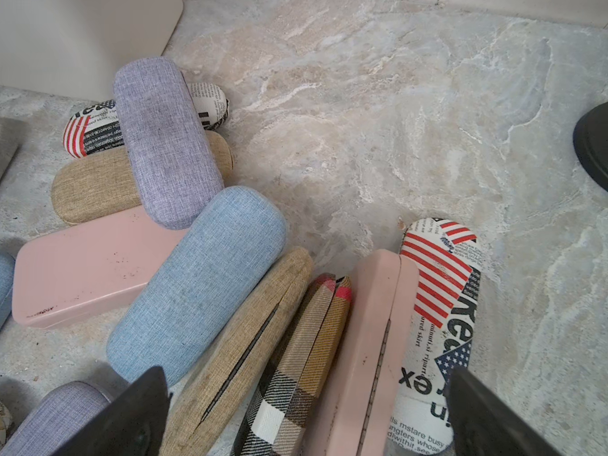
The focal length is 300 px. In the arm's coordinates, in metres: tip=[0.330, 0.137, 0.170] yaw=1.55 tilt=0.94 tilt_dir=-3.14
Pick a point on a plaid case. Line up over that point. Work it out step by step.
Plaid case: at (295, 365)
Where the gripper would land: (308, 377)
Error right in the picture ≈ -0.008 m
Error up in the picture ≈ 0.006 m
Picture right, in the arm's axes = (cos(yaw), sin(yaw)) = (cos(1.55), sin(1.55)) = (0.021, 1.000)
Picture up, in the arm's axes = (-sin(yaw), cos(yaw)) = (-1.000, 0.021)
Move = error right × picture right + error up × picture up = -0.008 × (0.021, 1.000) + 0.006 × (-1.000, 0.021) = (-0.006, -0.008) m
Goal = tip + move = (0.330, 0.137) + (-0.006, -0.008) = (0.324, 0.129) m
Length of the move = √((-0.006)² + (-0.008)²) = 0.010 m
Lined up before the move (within 0.02 m)? 0.010 < 0.02, so yes
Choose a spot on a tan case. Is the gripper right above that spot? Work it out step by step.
Tan case: at (240, 342)
Where the gripper would land: (308, 377)
Error right in the picture ≈ -0.043 m
Error up in the picture ≈ 0.018 m
Picture right, in the arm's axes = (cos(yaw), sin(yaw)) = (cos(1.55), sin(1.55)) = (0.021, 1.000)
Picture up, in the arm's axes = (-sin(yaw), cos(yaw)) = (-1.000, 0.021)
Move = error right × picture right + error up × picture up = -0.043 × (0.021, 1.000) + 0.018 × (-1.000, 0.021) = (-0.019, -0.043) m
Goal = tip + move = (0.330, 0.137) + (-0.019, -0.043) = (0.311, 0.094) m
Length of the move = √((-0.019)² + (-0.043)²) = 0.047 m
Lined up (within 0.02 m)? 0.047 ≥ 0.02, so no
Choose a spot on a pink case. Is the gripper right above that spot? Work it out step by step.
Pink case: at (370, 342)
Where the gripper would land: (308, 377)
Error right in the picture ≈ 0.037 m
Error up in the picture ≈ 0.018 m
Picture right, in the arm's axes = (cos(yaw), sin(yaw)) = (cos(1.55), sin(1.55)) = (0.021, 1.000)
Picture up, in the arm's axes = (-sin(yaw), cos(yaw)) = (-1.000, 0.021)
Move = error right × picture right + error up × picture up = 0.037 × (0.021, 1.000) + 0.018 × (-1.000, 0.021) = (-0.017, 0.037) m
Goal = tip + move = (0.330, 0.137) + (-0.017, 0.037) = (0.313, 0.174) m
Length of the move = √((-0.017)² + 0.037²) = 0.041 m
Lined up (within 0.02 m)? 0.041 ≥ 0.02, so no
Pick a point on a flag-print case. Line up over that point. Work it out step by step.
Flag-print case: at (439, 295)
Where the gripper would land: (308, 377)
Error right in the picture ≈ 0.097 m
Error up in the picture ≈ 0.051 m
Picture right, in the arm's axes = (cos(yaw), sin(yaw)) = (cos(1.55), sin(1.55)) = (0.021, 1.000)
Picture up, in the arm's axes = (-sin(yaw), cos(yaw)) = (-1.000, 0.021)
Move = error right × picture right + error up × picture up = 0.097 × (0.021, 1.000) + 0.051 × (-1.000, 0.021) = (-0.049, 0.098) m
Goal = tip + move = (0.330, 0.137) + (-0.049, 0.098) = (0.281, 0.235) m
Length of the move = √((-0.049)² + 0.098²) = 0.110 m
Lined up before the move (within 0.02 m)? 0.110 ≥ 0.02, so no
